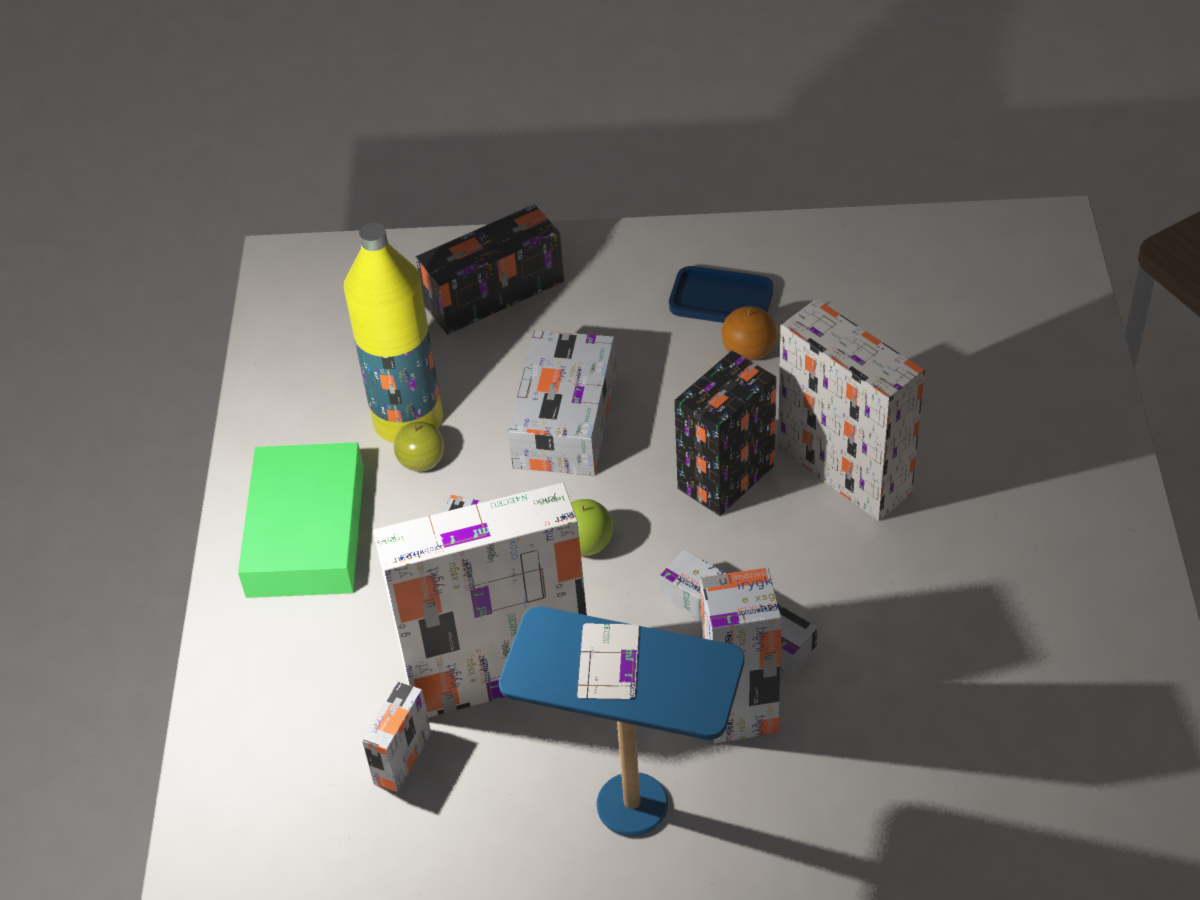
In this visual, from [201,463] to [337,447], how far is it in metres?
1.193

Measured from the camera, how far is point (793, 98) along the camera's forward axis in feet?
13.254

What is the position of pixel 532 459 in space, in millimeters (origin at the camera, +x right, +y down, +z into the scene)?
(-81, 11, 2347)

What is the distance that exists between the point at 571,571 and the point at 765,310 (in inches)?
24.43

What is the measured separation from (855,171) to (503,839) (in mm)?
2166

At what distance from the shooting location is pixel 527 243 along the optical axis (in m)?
2.496

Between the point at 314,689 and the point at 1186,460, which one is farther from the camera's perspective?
the point at 1186,460

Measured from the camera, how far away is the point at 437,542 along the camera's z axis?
1953 mm

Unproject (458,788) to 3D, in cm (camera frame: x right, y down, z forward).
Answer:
(-15.0, 35.8, 207.6)

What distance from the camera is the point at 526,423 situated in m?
2.322

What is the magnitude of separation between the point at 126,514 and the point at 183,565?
164mm

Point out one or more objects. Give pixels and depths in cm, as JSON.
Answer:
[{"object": "bottle", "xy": [391, 336], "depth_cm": 226.1}]

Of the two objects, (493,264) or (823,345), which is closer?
(823,345)

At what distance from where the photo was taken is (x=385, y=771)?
2.051 meters

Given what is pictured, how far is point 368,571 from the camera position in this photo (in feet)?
7.462

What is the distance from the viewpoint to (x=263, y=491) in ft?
7.542

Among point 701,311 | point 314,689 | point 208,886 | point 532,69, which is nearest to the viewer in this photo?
point 208,886

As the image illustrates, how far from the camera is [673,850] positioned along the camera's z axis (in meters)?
2.014
